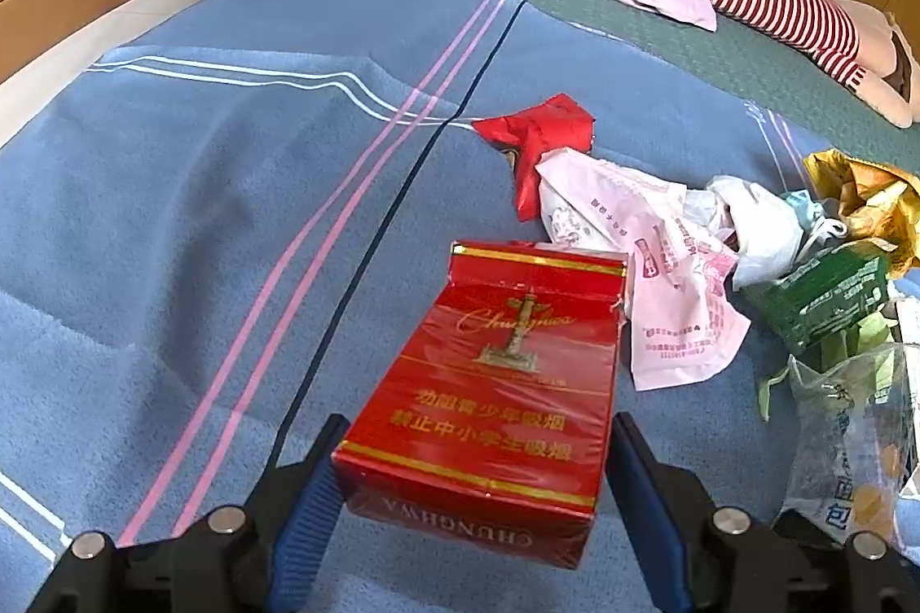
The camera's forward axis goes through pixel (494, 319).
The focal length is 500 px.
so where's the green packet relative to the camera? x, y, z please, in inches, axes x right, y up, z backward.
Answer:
(7.9, 0.3, -8.8)
